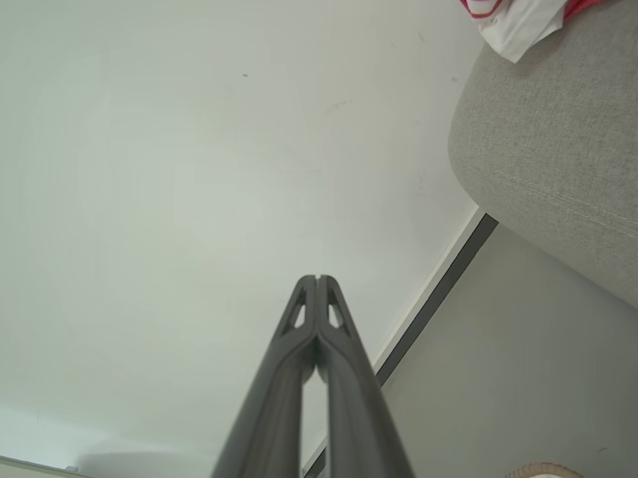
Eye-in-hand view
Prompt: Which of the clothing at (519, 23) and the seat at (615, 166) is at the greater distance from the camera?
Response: The clothing.

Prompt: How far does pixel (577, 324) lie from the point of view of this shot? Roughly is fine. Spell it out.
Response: Forty-five centimetres.

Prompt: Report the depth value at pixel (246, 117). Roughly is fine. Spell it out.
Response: Fifty-four centimetres.

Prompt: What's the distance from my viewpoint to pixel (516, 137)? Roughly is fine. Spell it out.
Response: Twenty-five centimetres.

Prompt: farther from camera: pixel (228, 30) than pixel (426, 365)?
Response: Nope.

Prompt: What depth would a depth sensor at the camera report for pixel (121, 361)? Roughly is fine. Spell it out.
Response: Seventy-four centimetres.

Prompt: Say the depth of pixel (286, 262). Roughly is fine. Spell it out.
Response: Sixty-seven centimetres.

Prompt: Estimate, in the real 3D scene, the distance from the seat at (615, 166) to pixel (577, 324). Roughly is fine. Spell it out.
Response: Thirty-eight centimetres.

